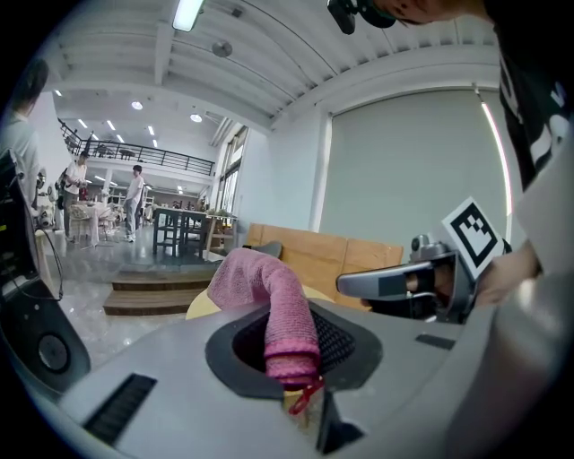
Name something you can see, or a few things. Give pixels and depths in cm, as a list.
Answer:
- cloth (273, 304): 7.9 cm

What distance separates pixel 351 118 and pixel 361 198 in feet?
3.489

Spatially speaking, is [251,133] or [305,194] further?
[251,133]

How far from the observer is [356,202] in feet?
3.975

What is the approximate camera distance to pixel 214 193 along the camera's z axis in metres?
5.270

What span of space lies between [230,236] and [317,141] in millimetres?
1938

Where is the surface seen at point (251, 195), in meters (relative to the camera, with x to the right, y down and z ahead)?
(-0.683, -0.630, 2.449)

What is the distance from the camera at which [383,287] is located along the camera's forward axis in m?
0.107

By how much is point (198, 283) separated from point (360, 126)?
2732 millimetres

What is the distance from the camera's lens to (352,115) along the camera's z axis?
1269 millimetres

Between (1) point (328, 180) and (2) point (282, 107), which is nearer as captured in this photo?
(1) point (328, 180)

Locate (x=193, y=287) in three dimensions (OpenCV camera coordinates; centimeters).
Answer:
(-121.1, 74.5, 144.3)

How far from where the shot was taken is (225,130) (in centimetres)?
480.0

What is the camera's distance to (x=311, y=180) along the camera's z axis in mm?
1423

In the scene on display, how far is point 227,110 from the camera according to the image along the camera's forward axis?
1.586 m

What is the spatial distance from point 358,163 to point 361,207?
47.5cm

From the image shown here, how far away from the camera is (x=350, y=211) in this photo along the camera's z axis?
4.105 ft

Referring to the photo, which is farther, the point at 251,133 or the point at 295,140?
the point at 251,133
